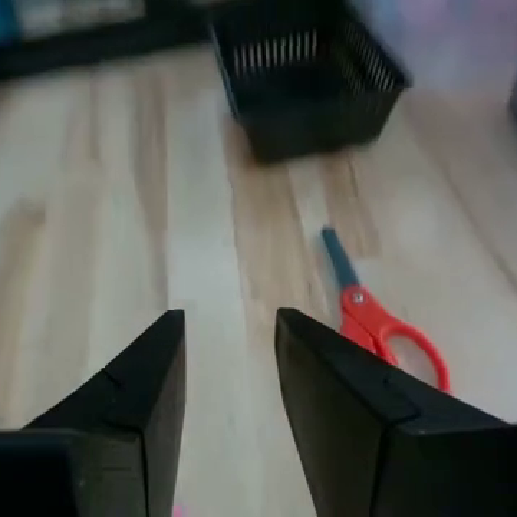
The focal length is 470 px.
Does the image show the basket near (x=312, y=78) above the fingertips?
Yes.

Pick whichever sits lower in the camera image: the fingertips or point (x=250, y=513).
Point (x=250, y=513).

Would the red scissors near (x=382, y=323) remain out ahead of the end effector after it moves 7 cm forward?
Yes.

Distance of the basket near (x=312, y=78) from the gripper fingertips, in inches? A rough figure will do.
roughly 14 in

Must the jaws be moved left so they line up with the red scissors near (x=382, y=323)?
No.

